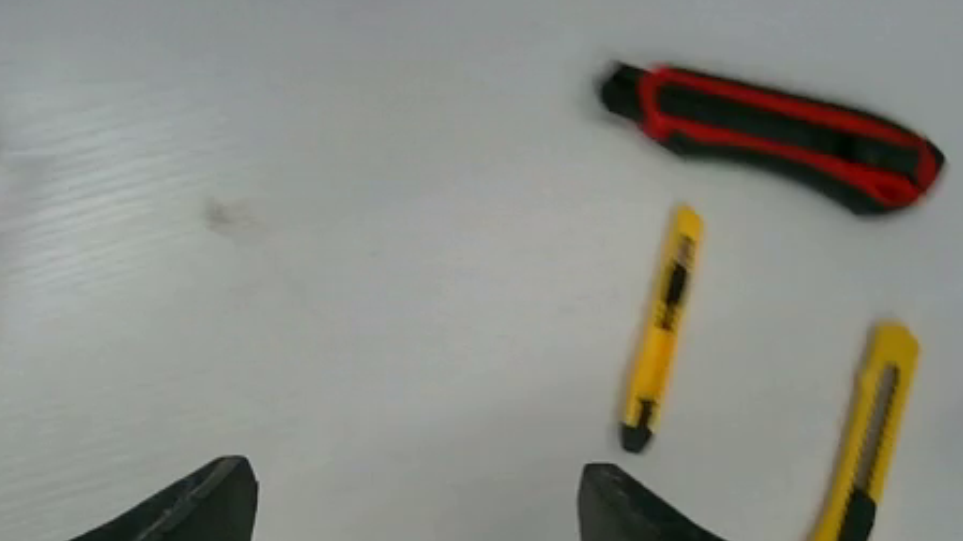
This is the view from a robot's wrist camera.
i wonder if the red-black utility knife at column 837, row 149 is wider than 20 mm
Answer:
Yes.
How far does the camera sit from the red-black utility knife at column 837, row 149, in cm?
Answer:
34.1
